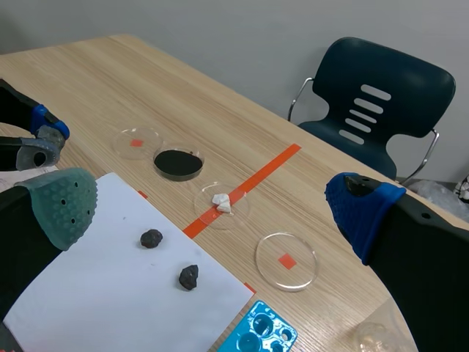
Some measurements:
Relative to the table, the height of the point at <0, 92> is 8.7in.
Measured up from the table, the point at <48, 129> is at 7.9in.
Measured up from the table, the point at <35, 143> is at 8.2in.
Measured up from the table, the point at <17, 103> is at 8.5in.
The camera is 14.1in above the table.
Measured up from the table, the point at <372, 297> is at 0.0in.
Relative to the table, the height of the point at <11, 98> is 8.6in.
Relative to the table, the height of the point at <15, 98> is 8.6in.
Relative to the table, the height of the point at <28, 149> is 8.1in.
